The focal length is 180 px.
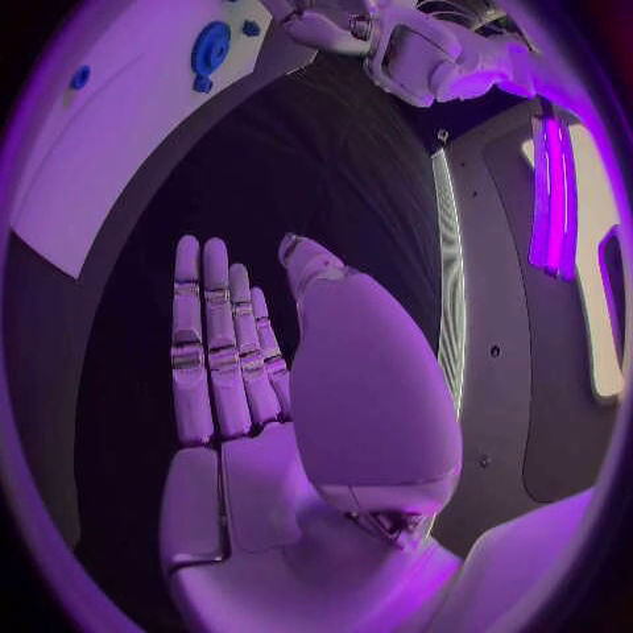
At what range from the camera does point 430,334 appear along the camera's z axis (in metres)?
1.049

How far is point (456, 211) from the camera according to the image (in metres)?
1.414
